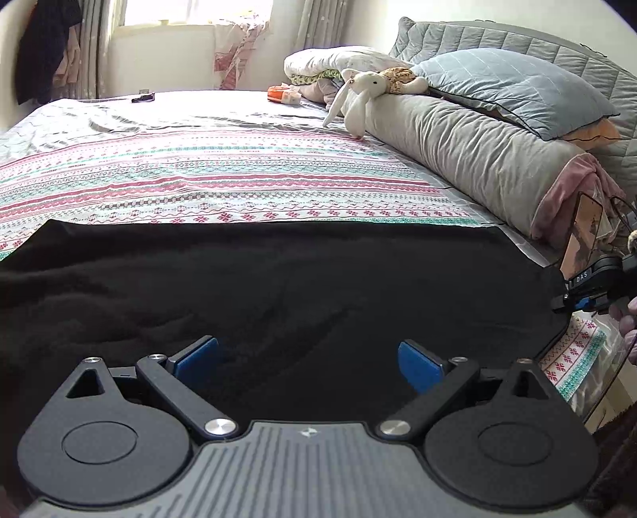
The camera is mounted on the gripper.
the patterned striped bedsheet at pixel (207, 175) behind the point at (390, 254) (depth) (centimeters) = 9
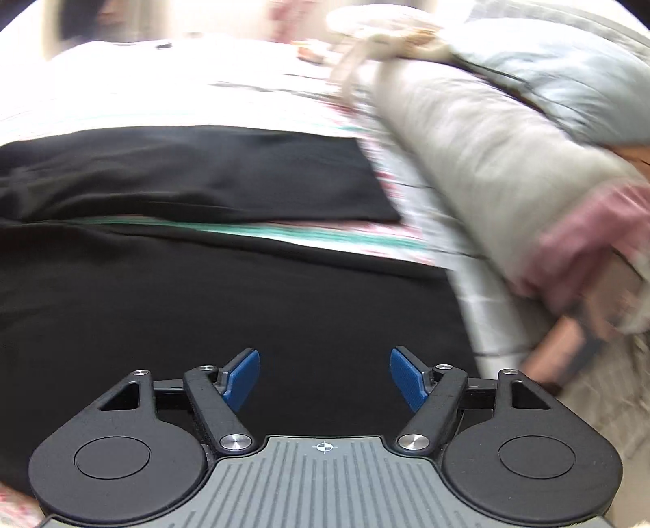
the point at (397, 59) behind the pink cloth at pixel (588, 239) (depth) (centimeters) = 33
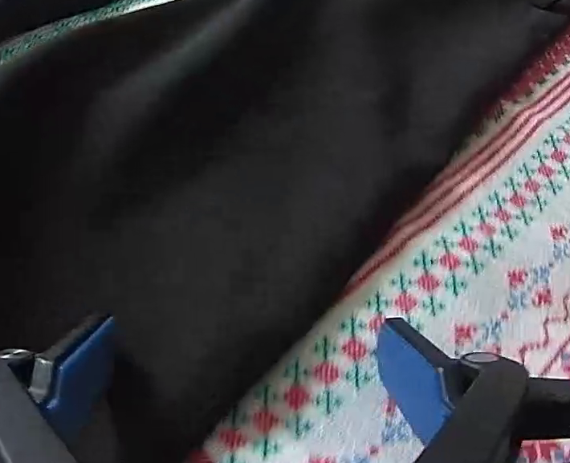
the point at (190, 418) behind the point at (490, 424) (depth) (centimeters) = 6
